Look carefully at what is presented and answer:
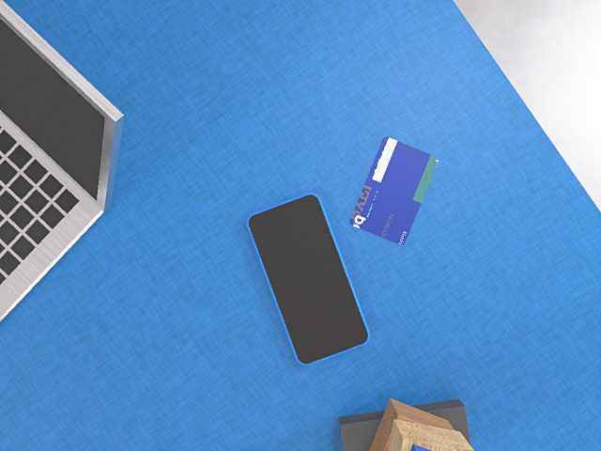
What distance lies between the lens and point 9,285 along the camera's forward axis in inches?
25.48

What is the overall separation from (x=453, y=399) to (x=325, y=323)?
5.34 inches

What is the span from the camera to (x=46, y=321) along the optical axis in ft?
2.16

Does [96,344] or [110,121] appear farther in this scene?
[96,344]

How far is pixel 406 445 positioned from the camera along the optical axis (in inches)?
20.69

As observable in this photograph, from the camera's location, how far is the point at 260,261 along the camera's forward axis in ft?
2.14

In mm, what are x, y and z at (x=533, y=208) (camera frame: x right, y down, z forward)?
(212, -16, 658)

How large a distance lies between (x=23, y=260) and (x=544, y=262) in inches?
18.41

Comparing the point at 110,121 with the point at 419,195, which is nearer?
the point at 110,121

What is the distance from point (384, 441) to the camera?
1.938 ft

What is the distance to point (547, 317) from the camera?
65.9cm

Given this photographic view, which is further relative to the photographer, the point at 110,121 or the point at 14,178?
the point at 14,178

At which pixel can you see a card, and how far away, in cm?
(393, 191), 65.7 cm

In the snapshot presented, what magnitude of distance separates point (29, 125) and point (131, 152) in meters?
0.09

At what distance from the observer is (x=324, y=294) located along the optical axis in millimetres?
651

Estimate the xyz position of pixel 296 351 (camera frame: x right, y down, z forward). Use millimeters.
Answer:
(-4, 113, 651)

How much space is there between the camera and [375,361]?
66.0 centimetres

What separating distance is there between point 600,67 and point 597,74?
0.62 inches
